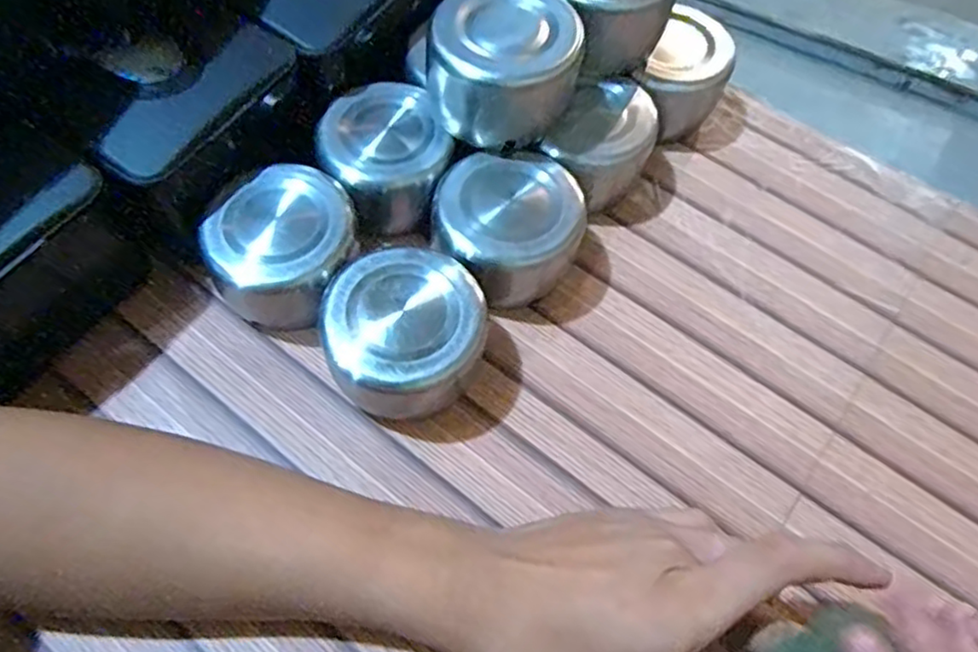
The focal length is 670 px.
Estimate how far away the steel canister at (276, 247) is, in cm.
36.4
